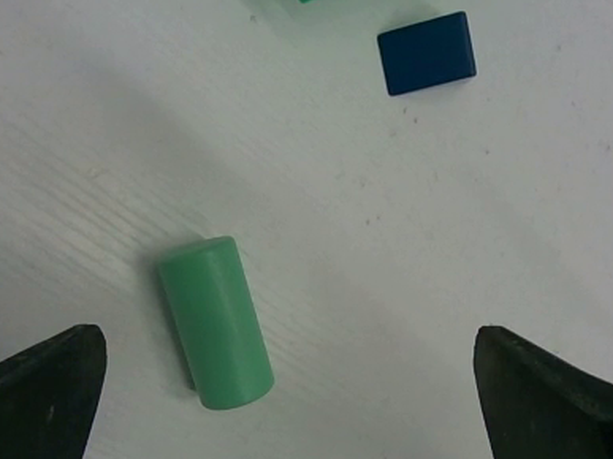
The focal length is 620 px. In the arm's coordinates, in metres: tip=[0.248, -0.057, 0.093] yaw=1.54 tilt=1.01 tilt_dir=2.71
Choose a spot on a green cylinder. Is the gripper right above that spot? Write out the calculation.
Green cylinder: at (214, 322)
Where the gripper would land: (151, 344)
Offset right in the picture ~ 0.014 m
Offset up in the picture ~ 0.009 m
Picture right, in the arm's axes = (cos(yaw), sin(yaw)) = (cos(1.54), sin(1.54)) = (0.031, 1.000)
Picture up, in the arm's axes = (-sin(yaw), cos(yaw)) = (-1.000, 0.031)
Move = offset right * picture right + offset up * picture up = 0.014 * (0.031, 1.000) + 0.009 * (-1.000, 0.031) = (-0.009, 0.014) m
Goal = tip + move = (0.248, -0.057) + (-0.009, 0.014) = (0.239, -0.043) m
Distance to move = sqrt((-0.009)**2 + 0.014**2) = 0.017 m
Lined up (within 0.02 m)? 0.017 < 0.02, so yes
